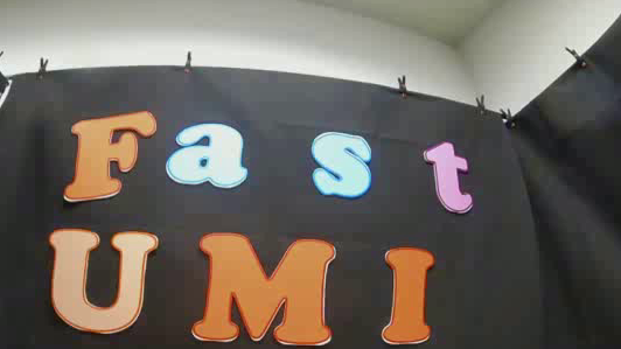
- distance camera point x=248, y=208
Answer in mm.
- 938 mm.
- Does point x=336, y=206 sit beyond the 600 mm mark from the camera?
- Yep.
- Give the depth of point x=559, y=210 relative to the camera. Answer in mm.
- 1156 mm.
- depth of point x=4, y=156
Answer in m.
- 0.847 m.
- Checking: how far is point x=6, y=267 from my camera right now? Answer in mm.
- 694 mm.
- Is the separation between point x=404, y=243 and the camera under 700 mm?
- Nope.
